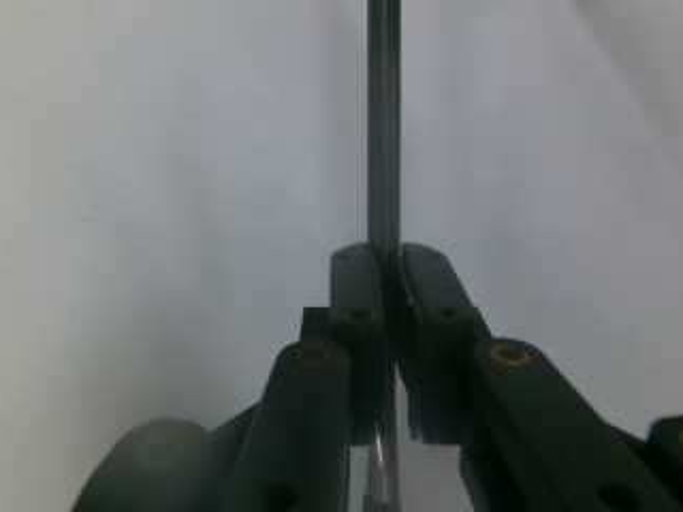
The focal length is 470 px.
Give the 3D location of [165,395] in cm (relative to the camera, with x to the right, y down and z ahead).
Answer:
(-5.7, 4.5, 14.9)

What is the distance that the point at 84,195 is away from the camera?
15.7 centimetres

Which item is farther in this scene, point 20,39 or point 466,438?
point 20,39

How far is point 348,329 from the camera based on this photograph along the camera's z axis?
7.3 centimetres

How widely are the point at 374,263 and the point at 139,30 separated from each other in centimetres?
12.9

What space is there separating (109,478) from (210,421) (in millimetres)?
102

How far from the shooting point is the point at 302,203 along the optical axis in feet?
0.492

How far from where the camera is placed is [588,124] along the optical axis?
0.471 ft

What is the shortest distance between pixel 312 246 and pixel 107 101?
87 millimetres

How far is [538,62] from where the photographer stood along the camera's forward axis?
0.480ft

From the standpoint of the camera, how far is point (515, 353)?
0.069 m

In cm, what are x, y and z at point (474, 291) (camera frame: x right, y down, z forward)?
(4.1, 1.1, 14.3)

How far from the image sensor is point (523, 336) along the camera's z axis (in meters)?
0.141

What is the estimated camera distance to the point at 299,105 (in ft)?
0.500

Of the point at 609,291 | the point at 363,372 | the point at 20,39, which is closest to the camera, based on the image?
the point at 363,372

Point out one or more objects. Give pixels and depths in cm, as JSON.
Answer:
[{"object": "thin dark pen", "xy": [383, 129], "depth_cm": 9.1}]

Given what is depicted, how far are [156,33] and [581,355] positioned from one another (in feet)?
0.570

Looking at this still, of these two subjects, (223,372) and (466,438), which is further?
(223,372)
